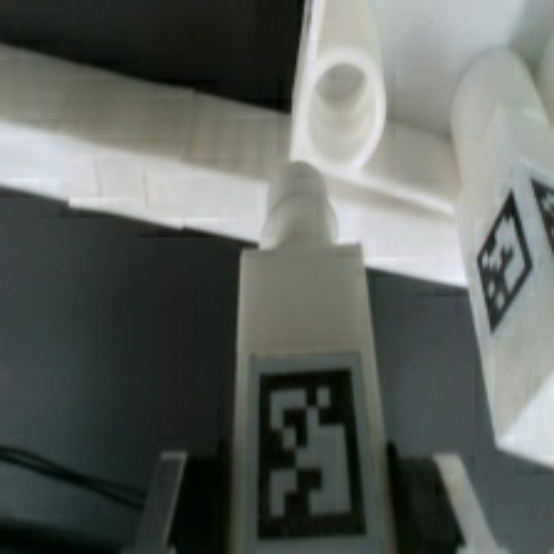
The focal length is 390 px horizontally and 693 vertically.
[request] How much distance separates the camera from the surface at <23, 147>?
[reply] About 6.5 inches.
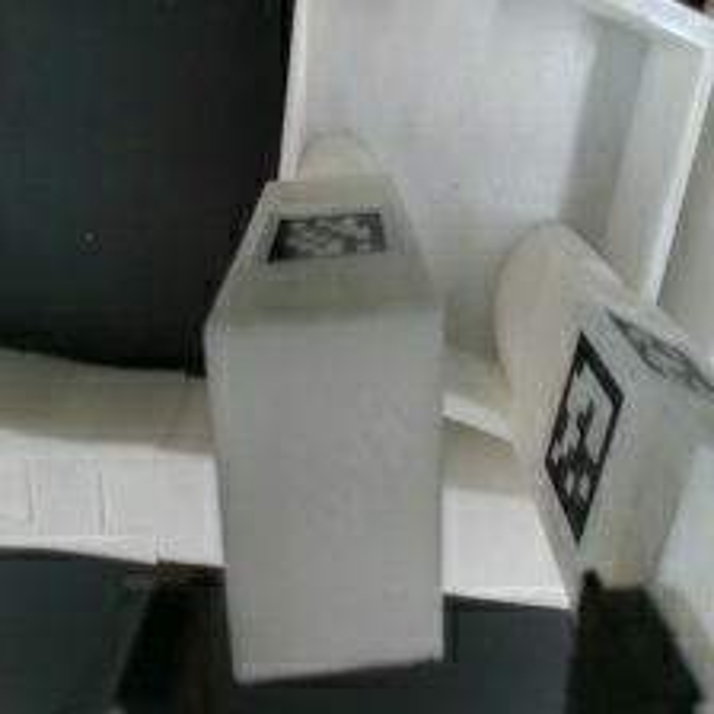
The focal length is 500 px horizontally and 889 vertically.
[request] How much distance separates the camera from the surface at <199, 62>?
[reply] About 5.7 inches.
